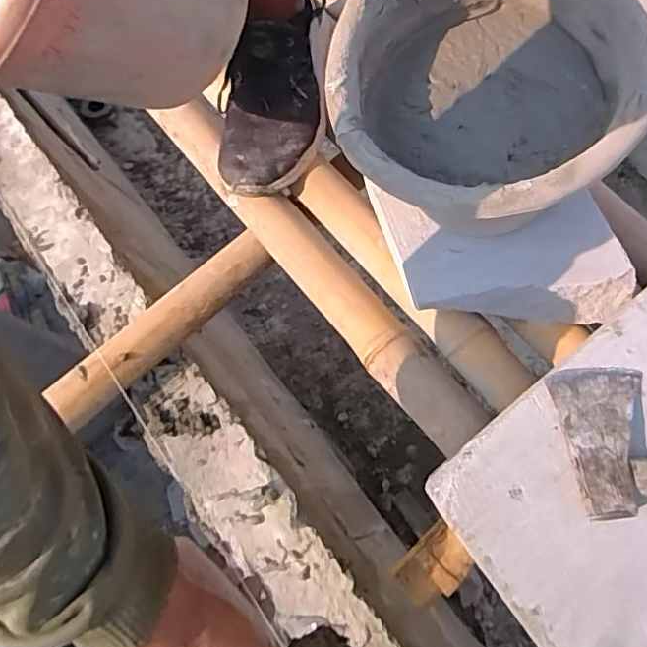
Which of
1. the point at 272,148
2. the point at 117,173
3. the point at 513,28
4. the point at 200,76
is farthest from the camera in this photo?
the point at 117,173

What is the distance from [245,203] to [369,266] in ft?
0.552

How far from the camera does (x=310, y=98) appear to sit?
2.142 feet

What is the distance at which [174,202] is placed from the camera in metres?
1.572

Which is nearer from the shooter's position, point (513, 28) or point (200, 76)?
point (513, 28)

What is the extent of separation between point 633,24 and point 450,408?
0.378m

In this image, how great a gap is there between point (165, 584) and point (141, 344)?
1.150 feet

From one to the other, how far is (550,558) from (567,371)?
14.1 cm

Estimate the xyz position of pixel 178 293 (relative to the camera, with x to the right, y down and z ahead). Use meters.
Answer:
(-0.167, -0.041, 0.726)

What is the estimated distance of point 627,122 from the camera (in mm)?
343

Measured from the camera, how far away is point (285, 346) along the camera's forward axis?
4.505ft

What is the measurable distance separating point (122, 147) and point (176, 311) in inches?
44.02

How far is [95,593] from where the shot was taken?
0.354 meters

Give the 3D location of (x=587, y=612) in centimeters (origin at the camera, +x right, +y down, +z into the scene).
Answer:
(19.7, 21.2, 42.3)

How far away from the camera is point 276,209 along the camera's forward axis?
2.138ft

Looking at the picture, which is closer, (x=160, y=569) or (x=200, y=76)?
(x=160, y=569)

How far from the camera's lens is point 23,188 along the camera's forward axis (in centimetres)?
92.1

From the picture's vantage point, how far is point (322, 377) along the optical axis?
1.334m

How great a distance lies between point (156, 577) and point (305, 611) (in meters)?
0.304

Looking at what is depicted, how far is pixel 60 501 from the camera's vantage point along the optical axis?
1.112 ft

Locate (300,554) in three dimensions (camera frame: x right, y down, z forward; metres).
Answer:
(-0.017, 0.244, 0.668)

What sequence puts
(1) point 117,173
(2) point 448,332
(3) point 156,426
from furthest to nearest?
(1) point 117,173 → (3) point 156,426 → (2) point 448,332

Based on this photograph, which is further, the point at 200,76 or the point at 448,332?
the point at 448,332
